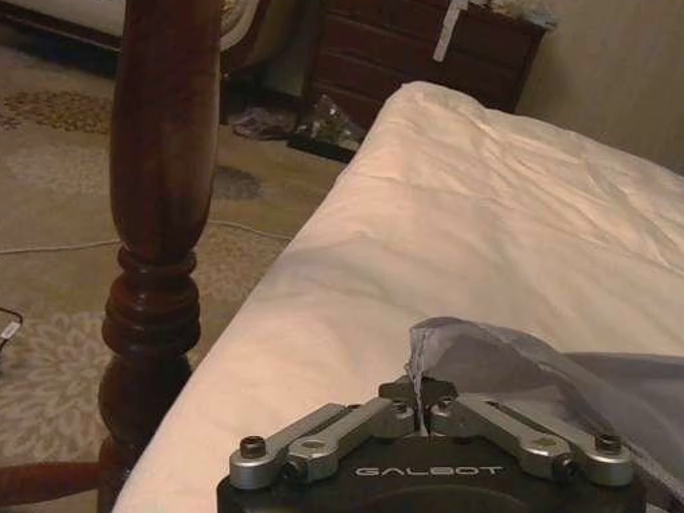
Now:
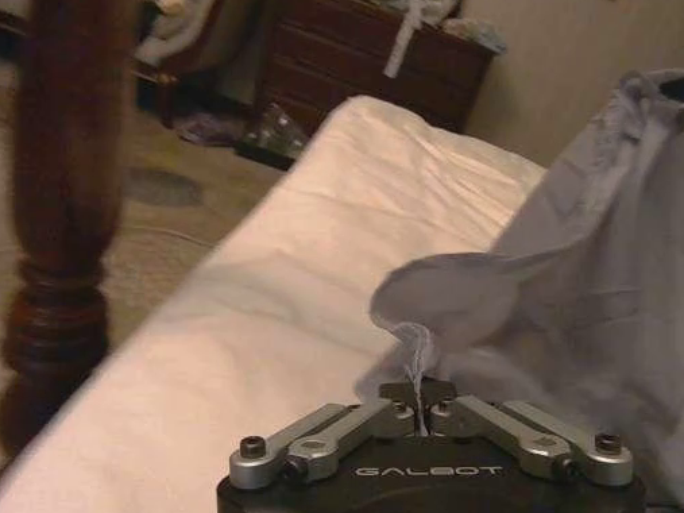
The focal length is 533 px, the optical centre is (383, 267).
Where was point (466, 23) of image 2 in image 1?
[514, 1]
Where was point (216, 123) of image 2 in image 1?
[268, 117]
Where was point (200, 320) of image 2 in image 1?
[298, 299]
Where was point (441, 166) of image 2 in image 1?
[502, 147]
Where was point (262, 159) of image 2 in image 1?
[314, 151]
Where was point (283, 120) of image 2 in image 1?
[333, 111]
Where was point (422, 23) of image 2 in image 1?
[469, 4]
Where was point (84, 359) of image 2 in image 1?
[178, 342]
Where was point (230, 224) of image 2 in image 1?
[287, 215]
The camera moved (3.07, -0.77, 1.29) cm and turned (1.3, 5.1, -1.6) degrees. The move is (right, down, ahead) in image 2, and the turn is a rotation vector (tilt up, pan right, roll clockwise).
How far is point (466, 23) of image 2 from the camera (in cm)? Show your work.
Same point in image 1: (514, 1)
Lens distortion: small
With the camera's turn undone = (514, 1) rotated by (-1.3, -5.1, 1.6) degrees = (470, 24)
Shift in x = 470 - 466 = 4 px, too small to triangulate
Depth by eye ≈ 282.7 cm
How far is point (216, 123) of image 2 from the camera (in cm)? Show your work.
Same point in image 1: (268, 117)
Lens distortion: small
With the camera's turn undone = (268, 117) rotated by (-1.3, -5.1, 1.6) degrees = (222, 123)
Shift in x = 222 - 216 = 6 px, too small to triangulate
Depth by eye ≈ 289.8 cm
